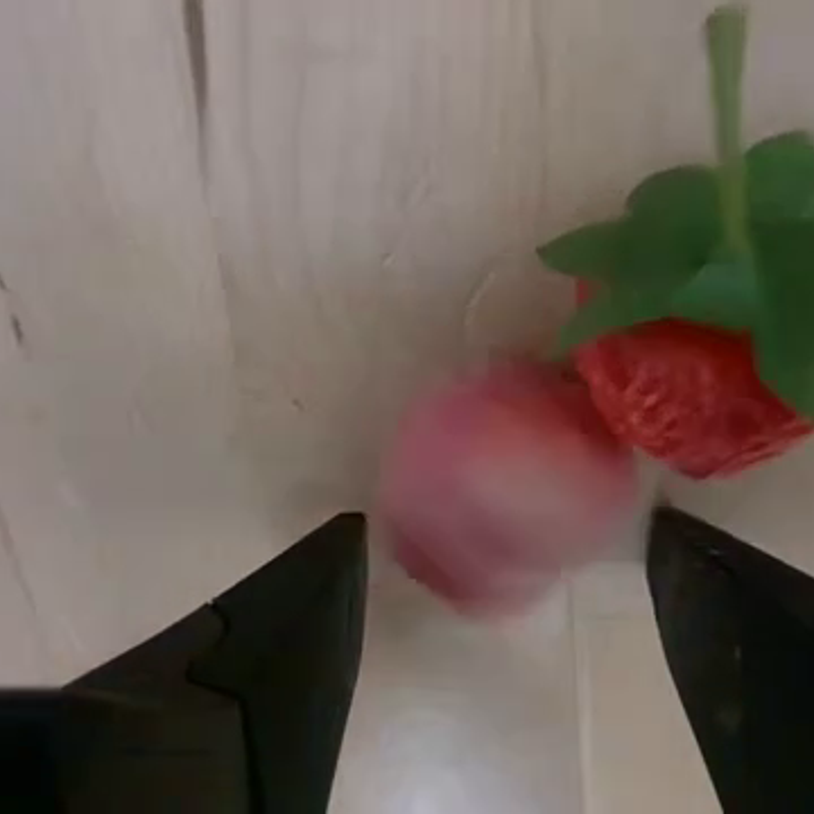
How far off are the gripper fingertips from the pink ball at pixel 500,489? Around 2.1 cm
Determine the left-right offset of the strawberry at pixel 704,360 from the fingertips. 1.9 cm to the right
